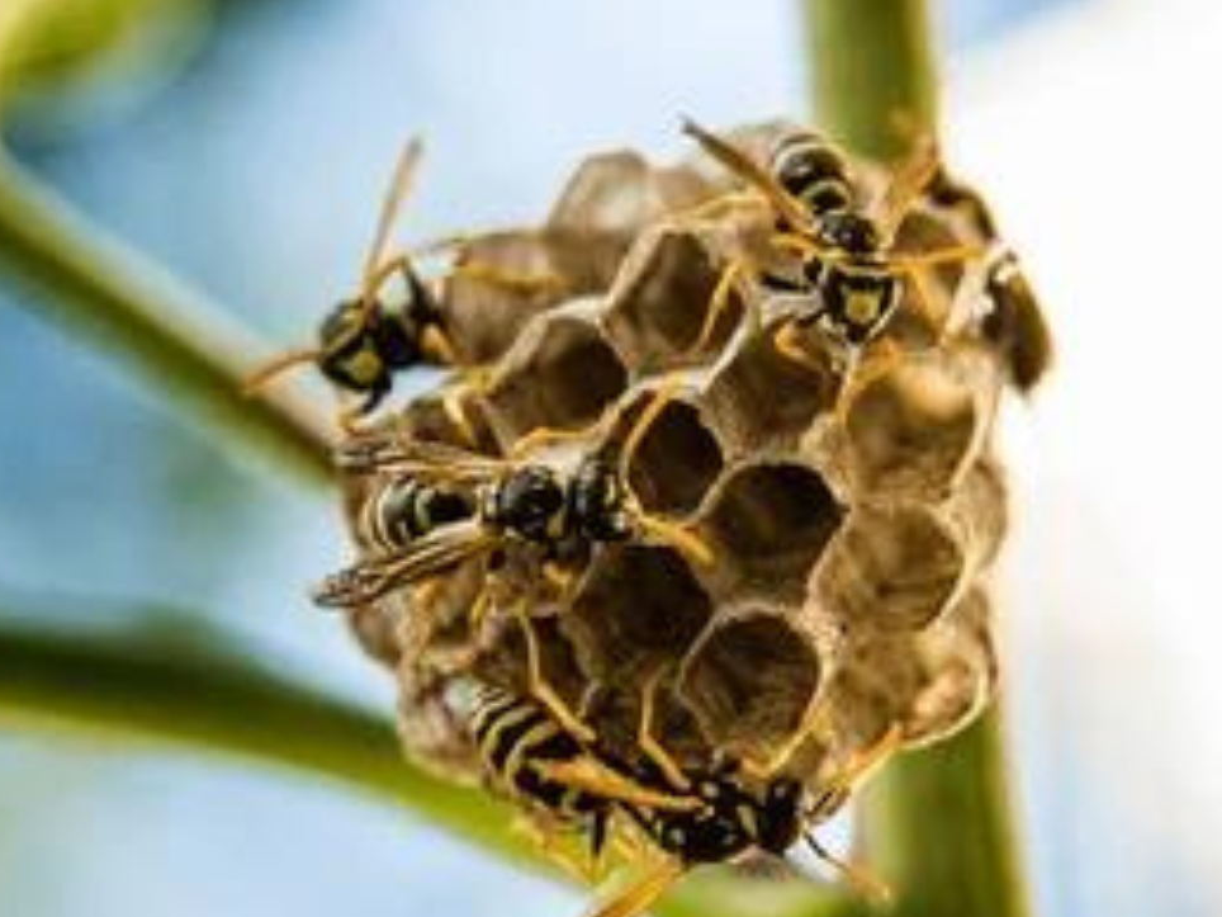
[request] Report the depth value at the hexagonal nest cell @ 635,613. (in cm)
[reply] roughly 20.0 centimetres
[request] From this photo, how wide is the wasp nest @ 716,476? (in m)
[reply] roughly 0.028 metres
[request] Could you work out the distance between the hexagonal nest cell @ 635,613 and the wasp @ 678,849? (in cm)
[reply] roughly 0.9 centimetres
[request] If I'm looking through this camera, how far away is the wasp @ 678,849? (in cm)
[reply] roughly 19.6 centimetres
